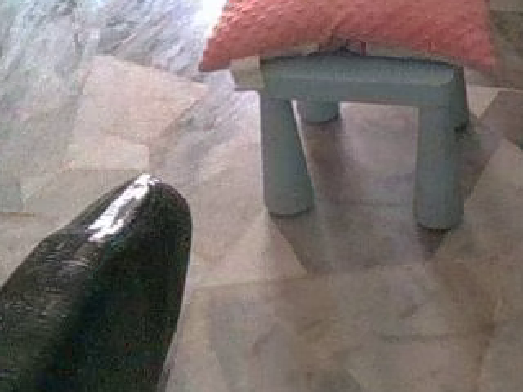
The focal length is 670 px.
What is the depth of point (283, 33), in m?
0.953
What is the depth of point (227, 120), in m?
1.394
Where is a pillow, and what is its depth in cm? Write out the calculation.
Pixel: (386, 2)
Edges: (222, 11), (485, 10)
Apparent size = √((485 − 222)² + (11 − 10)²) = 263 px
Physical size ≈ 39.5 cm
Distance from the camera = focal length × physical size / apparent size = 670 × 39.5 / 263 = 100.6 cm
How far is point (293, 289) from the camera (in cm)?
106.6
